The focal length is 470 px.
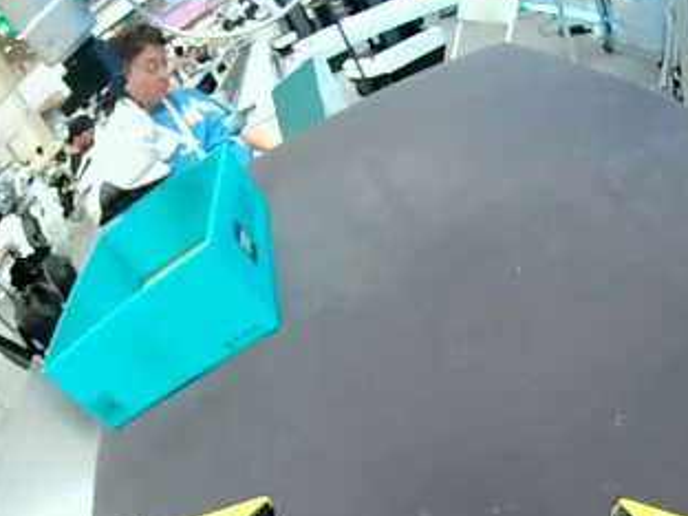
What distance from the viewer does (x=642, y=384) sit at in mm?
286

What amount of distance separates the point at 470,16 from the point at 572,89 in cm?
132.4

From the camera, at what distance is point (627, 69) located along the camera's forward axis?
233.3cm

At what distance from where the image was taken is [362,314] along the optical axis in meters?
0.497

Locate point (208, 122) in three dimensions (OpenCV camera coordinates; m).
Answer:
(-0.470, -0.462, 1.496)

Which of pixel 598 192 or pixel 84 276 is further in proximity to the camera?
pixel 84 276

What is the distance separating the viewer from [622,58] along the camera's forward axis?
2.470 meters

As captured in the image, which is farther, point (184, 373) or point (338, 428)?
point (184, 373)

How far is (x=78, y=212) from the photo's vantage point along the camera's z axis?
18.608ft

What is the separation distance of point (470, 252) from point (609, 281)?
15.7 cm

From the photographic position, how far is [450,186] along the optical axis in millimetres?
609

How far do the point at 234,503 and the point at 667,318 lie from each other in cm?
41.8

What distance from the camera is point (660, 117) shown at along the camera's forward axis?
528mm

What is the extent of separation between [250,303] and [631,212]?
1.412ft

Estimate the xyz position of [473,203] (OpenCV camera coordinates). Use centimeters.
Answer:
(15.5, -6.8, 55.5)

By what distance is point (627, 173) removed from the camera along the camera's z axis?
0.472m

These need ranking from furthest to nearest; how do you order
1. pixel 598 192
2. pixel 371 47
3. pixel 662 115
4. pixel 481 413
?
1. pixel 371 47
2. pixel 662 115
3. pixel 598 192
4. pixel 481 413

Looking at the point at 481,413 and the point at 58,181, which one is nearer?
the point at 481,413

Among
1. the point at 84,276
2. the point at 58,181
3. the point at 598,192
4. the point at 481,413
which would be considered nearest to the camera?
the point at 481,413

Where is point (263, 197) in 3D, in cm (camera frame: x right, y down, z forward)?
(-15.5, -11.7, 88.1)

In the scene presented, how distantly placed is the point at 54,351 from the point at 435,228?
0.528m

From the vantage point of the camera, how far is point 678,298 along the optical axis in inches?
12.66

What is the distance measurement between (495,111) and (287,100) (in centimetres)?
68.6
